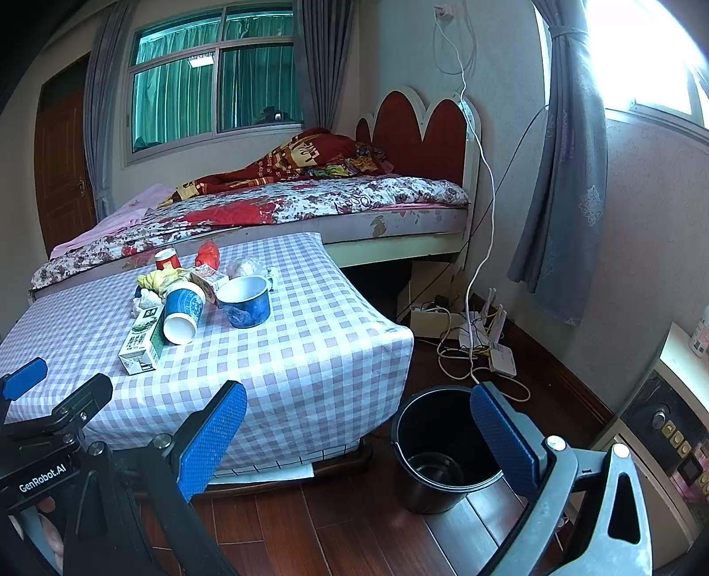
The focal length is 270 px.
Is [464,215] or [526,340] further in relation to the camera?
[464,215]

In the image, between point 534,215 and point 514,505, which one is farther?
point 534,215

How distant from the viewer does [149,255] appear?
67.7 centimetres

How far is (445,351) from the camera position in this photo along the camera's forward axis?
0.96 metres

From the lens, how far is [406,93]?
120.5 centimetres

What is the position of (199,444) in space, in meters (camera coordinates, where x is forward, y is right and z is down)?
(0.075, -0.055, 0.049)

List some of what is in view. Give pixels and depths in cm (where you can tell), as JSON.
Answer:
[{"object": "power strip", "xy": [483, 346], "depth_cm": 93.3}, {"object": "black bin", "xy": [439, 448], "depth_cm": 60.3}, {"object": "cabinet", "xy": [665, 426]}]

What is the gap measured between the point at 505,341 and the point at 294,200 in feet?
3.19

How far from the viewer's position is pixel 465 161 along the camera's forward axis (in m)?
0.98

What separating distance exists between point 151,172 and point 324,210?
1.86m

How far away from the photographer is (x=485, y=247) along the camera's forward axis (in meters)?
1.07

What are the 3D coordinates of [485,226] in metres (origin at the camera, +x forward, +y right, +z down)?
(1.040, 0.548, -0.335)

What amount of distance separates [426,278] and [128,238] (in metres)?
1.20

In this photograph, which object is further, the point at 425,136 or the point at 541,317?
the point at 425,136

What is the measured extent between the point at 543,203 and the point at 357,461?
83.8 centimetres

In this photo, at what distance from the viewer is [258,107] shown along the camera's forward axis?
5.785 ft

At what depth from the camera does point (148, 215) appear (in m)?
1.01

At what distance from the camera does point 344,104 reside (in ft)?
6.07
